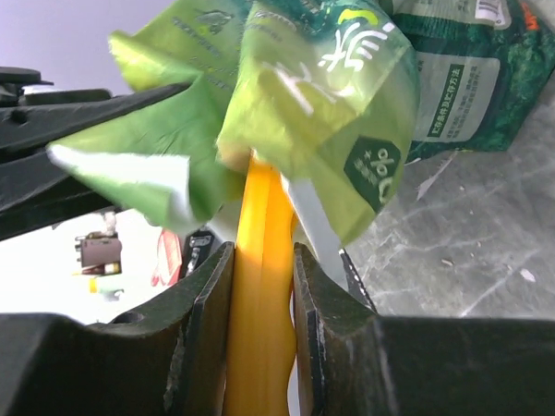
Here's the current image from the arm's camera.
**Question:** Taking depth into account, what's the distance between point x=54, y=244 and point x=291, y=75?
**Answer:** 3.06 metres.

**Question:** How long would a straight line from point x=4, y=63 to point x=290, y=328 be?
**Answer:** 0.69 metres.

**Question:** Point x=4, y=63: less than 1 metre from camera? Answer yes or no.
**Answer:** Yes.

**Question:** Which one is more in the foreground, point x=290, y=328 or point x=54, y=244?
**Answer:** Point x=290, y=328.

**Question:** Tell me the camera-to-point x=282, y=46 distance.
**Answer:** 0.16 metres.

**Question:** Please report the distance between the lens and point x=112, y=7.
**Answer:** 0.58 metres.

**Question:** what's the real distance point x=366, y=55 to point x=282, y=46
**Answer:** 0.04 metres.

